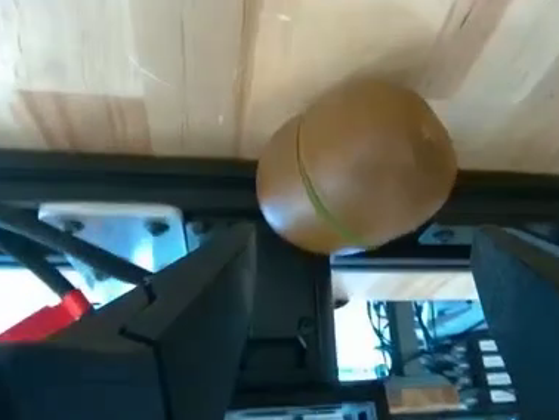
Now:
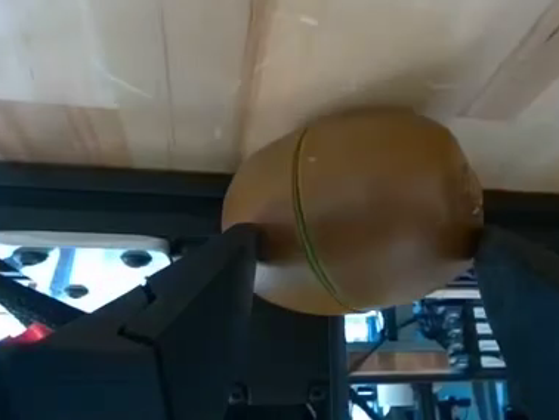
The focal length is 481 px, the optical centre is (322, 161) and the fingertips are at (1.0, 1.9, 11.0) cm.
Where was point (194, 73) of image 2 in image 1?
[204, 64]
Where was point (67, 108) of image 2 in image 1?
[106, 98]
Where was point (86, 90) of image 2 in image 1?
[122, 82]
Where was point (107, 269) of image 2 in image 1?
[132, 239]
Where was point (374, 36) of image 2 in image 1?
[333, 27]
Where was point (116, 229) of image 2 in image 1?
[140, 200]
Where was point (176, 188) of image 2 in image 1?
[188, 168]
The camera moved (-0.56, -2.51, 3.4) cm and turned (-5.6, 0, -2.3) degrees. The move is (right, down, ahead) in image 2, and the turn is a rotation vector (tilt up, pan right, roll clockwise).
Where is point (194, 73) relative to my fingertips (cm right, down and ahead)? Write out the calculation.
In image 1: (204, 64)
Lens distortion: small
With the camera's turn undone = (204, 64) rotated by (5.6, 0, 2.3) degrees = (206, 9)
Disparity in y = 9 − 73 = -64 px
Pixels from centre = 9 − 161 = -152 px
Depth = (focal length × move down − pixels from centre × move ahead) ÷ disparity = (481 × (-2.51) − (-152) × 3.4) ÷ (-64) = (-1207.31 − (-516.8)) ÷ (-64) = -690.51 ÷ (-64) = 10.8 cm
Right of the camera = (x − centre x) × depth ÷ focal length = (194 − 322) × 10.8 ÷ 481 = -2.9 cm
Down from the camera = (y − centre y) × depth ÷ focal length = (73 − 161) × 10.8 ÷ 481 = -2.0 cm
Offset = (right, down, depth) − fingertips = (-2.9, -2.0, 10.8) − (1.0, 1.9, 11.0) = (-3.9, -3.9, -0.2) cm
Would the fingertips close on that exact spot? no
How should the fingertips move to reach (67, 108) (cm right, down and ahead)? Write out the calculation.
In image 1: (106, 98)
Lens distortion: small
With the camera's turn undone = (106, 98) rotated by (5.6, 0, 2.3) degrees = (106, 41)
Disparity in y = 41 − 108 = -67 px
Pixels from centre = 41 − 161 = -120 px
Depth = (focal length × move down − pixels from centre × move ahead) ÷ disparity = (481 × (-2.51) − (-120) × 3.4) ÷ (-67) = (-1207.31 − (-408)) ÷ (-67) = -799.31 ÷ (-67) = 11.9 cm
Right of the camera = (x − centre x) × depth ÷ focal length = (67 − 322) × 11.9 ÷ 481 = -6.3 cm
Down from the camera = (y − centre y) × depth ÷ focal length = (108 − 161) × 11.9 ÷ 481 = -1.3 cm
Offset = (right, down, depth) − fingertips = (-6.3, -1.3, 11.9) − (1.0, 1.9, 11.0) = (-7.3, -3.2, 0.9) cm
Would the fingertips close on that exact spot? no
